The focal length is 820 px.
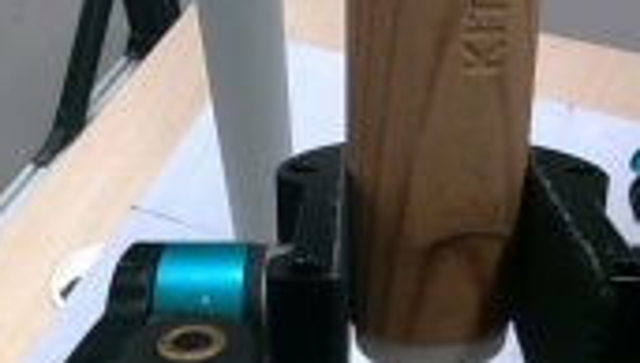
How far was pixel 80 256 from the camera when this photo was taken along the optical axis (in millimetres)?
529

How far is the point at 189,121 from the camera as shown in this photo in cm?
62.0

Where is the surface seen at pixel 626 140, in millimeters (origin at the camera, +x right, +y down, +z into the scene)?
(217, -29, 565)

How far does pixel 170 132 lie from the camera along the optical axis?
2.010 feet

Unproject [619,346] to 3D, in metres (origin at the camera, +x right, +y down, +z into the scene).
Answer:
(0.026, 0.014, 0.069)

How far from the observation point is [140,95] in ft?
2.109

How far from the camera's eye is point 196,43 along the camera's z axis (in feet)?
2.245

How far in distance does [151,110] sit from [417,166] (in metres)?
0.566

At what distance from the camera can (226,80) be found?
188 millimetres

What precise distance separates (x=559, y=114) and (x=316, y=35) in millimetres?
213

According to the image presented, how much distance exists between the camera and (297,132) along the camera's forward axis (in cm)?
58.3

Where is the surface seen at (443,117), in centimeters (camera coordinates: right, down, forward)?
(1.3, -0.7, 8.3)

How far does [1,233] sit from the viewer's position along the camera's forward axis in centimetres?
55.5

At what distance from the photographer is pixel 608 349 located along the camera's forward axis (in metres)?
0.069
